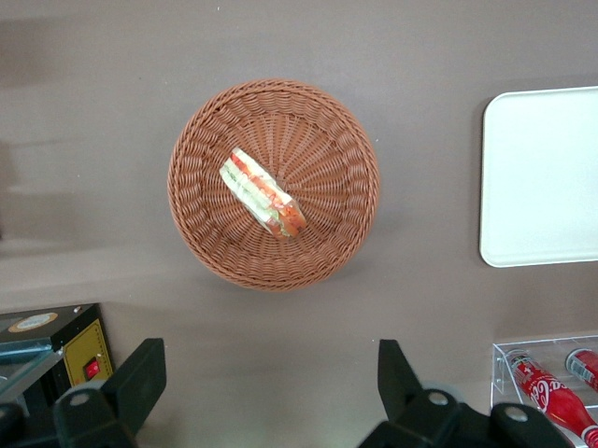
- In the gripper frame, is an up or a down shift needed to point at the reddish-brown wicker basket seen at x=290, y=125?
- up
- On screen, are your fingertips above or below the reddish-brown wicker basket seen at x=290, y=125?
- below
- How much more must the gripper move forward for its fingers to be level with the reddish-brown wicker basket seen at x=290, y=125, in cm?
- 39.0 centimeters
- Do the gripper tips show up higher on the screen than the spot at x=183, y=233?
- no
